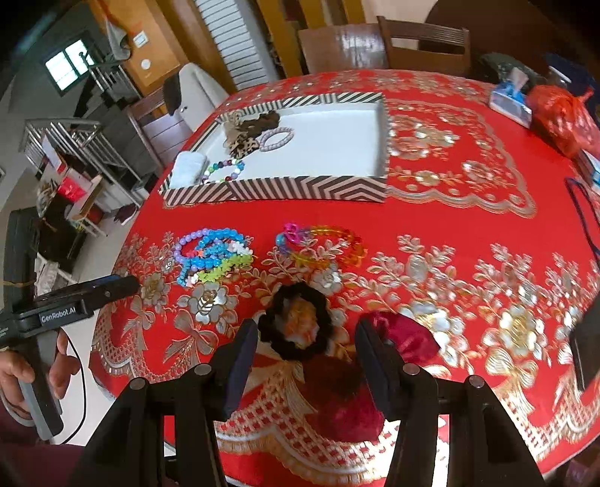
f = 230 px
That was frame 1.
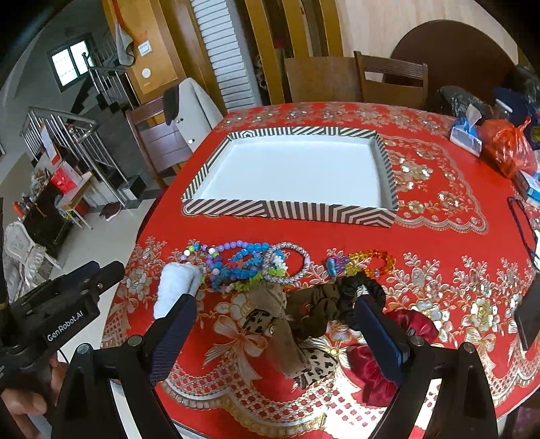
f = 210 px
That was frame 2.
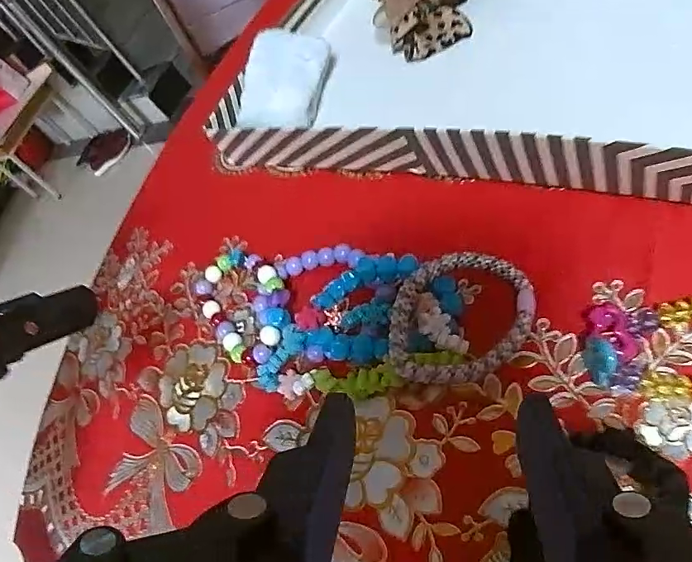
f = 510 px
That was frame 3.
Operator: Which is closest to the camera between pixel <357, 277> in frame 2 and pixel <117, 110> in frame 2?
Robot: That would be pixel <357, 277> in frame 2.
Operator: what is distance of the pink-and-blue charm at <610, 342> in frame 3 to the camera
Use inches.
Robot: About 6.7 in from the camera.
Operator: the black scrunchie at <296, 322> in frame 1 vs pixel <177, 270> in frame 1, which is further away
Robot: Probably pixel <177, 270> in frame 1.
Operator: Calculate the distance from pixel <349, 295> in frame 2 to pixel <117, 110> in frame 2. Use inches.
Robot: Best guess: 147.0 in.
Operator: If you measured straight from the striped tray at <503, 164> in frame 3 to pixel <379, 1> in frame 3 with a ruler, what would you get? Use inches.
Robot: The distance is about 8.9 in.
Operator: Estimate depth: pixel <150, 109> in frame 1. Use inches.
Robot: It's roughly 27.0 in from the lens.
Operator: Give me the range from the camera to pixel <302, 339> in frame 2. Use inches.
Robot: Depth: 7.5 in.
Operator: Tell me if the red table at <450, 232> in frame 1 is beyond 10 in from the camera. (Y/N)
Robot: N.
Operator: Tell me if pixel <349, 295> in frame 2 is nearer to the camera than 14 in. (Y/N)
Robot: Y.
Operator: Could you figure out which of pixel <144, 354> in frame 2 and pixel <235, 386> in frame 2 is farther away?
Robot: I'd go with pixel <235, 386> in frame 2.
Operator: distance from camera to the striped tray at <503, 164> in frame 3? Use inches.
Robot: Its depth is about 8.4 in.
